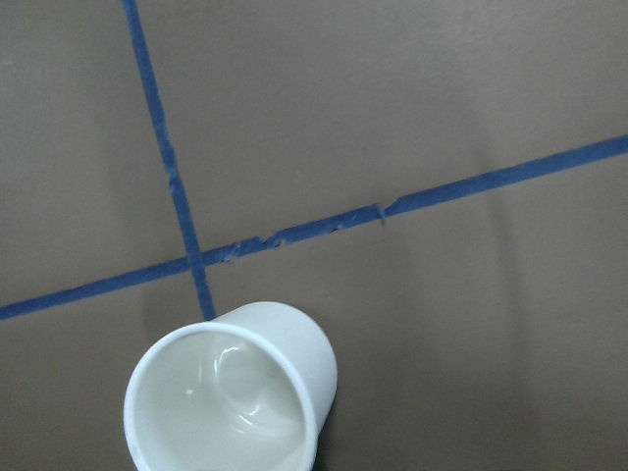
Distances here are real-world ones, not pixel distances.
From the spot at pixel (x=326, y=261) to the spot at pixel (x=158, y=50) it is 18.0 centimeters.
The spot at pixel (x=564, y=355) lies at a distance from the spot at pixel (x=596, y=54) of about 17.0 centimeters.
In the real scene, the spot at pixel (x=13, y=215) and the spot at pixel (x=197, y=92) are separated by 16.7 centimeters, point to point.
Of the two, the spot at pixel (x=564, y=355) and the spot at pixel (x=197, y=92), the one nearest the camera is the spot at pixel (x=564, y=355).
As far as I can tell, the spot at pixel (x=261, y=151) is 29.1 centimeters from the camera.
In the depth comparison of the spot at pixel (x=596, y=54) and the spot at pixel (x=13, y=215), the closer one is the spot at pixel (x=596, y=54).
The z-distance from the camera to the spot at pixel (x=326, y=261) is 28.5 centimeters.
